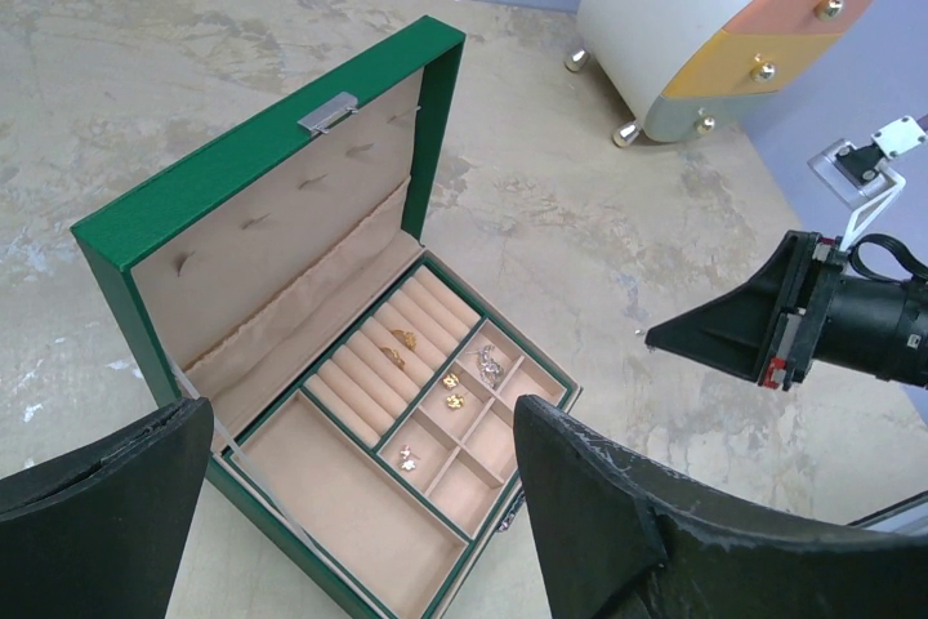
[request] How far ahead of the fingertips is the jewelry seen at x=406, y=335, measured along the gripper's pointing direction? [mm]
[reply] 177
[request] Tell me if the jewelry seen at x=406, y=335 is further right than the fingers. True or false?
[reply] true
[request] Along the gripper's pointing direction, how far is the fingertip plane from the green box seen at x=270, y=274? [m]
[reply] 0.144
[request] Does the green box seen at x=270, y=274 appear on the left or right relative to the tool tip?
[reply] left
